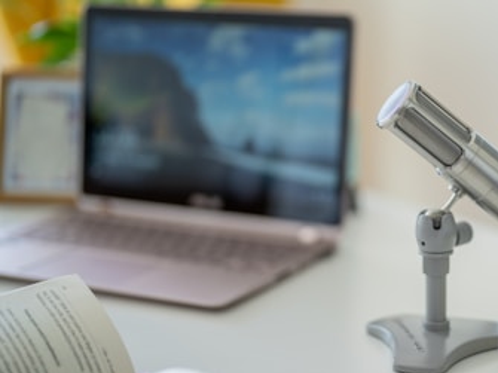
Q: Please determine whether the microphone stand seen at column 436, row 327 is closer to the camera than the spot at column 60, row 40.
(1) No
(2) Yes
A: 2
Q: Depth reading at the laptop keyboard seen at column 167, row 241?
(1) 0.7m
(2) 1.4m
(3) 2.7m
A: 2
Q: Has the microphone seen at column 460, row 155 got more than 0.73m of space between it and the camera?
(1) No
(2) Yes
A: 2
